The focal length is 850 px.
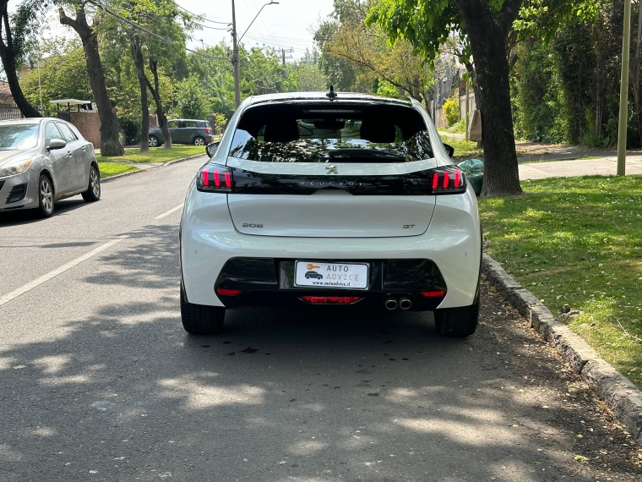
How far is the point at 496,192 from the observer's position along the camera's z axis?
13.4 m

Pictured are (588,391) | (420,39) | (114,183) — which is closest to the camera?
(588,391)

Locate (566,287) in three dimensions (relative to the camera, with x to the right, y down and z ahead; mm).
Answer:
(1983, 372, 6832)

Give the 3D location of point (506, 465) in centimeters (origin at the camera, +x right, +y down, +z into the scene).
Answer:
(81, 98, 368)

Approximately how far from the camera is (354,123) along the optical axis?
225 inches

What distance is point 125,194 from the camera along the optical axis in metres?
17.7

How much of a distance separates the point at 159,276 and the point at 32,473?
14.9ft

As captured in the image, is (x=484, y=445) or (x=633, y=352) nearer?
(x=484, y=445)

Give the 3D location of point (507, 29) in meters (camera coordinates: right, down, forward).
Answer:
(3.22, -3.66, 14.62)

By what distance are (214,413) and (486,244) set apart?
5.45m

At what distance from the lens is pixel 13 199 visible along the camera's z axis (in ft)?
40.4

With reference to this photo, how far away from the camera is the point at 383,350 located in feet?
18.2

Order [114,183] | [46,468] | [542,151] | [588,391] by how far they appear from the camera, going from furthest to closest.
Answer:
[542,151]
[114,183]
[588,391]
[46,468]

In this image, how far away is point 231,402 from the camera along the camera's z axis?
4504mm

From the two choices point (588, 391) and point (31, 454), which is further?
point (588, 391)

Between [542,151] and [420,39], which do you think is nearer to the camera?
[420,39]

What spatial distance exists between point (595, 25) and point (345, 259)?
21871 mm

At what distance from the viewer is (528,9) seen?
15.7m

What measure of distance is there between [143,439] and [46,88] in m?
53.9

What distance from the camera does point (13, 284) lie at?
7.69 meters

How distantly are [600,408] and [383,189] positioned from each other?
175cm

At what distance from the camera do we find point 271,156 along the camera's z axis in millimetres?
5324

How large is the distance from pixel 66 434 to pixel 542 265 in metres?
4.98
